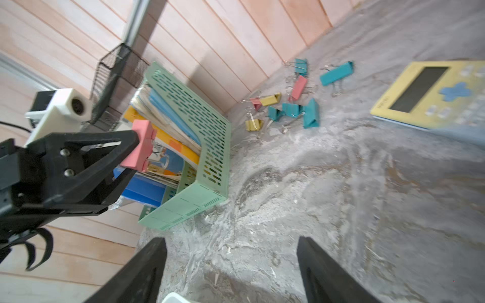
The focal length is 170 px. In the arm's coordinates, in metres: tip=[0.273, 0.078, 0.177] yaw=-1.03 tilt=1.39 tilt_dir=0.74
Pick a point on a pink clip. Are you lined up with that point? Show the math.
Pink clip: at (135, 161)
Spot straight below the gripper: (354, 294)
Gap right in the image ≈ -0.094 m
Gap up in the image ≈ 0.090 m
Image right, in the arm's axes = (cos(yaw), sin(yaw)) = (cos(-1.03), sin(-1.03)) = (0.515, -0.857)
Image up, in the arm's axes = (-sin(yaw), cos(yaw)) = (0.857, 0.515)
Move = gap right * image right + gap up * image up = -0.094 * (0.515, -0.857) + 0.090 * (0.857, 0.515) = (0.029, 0.127) m
Goal = tip + move = (0.273, 0.078) + (0.029, 0.127) = (0.302, 0.205) m
Distance to move = sqrt(0.029^2 + 0.127^2) = 0.130 m
Lined up (within 0.02 m)? 0.130 >= 0.02, so no
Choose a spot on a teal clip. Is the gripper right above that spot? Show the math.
Teal clip: at (310, 108)
Spot straight below the gripper: (354, 294)
Gap right in the image ≈ 0.056 m, ignoring height (the point only appears left of the landing spot because of the viewpoint)
Gap up in the image ≈ 0.249 m
Image right, in the arm's axes = (cos(yaw), sin(yaw)) = (cos(-1.03), sin(-1.03)) = (0.515, -0.857)
Image up, in the arm's axes = (-sin(yaw), cos(yaw)) = (0.857, 0.515)
Move = gap right * image right + gap up * image up = 0.056 * (0.515, -0.857) + 0.249 * (0.857, 0.515) = (0.242, 0.080) m
Goal = tip + move = (0.273, 0.078) + (0.242, 0.080) = (0.515, 0.158) m
Distance to move = sqrt(0.242^2 + 0.080^2) = 0.255 m
Lined up (within 0.02 m)? 0.255 >= 0.02, so no
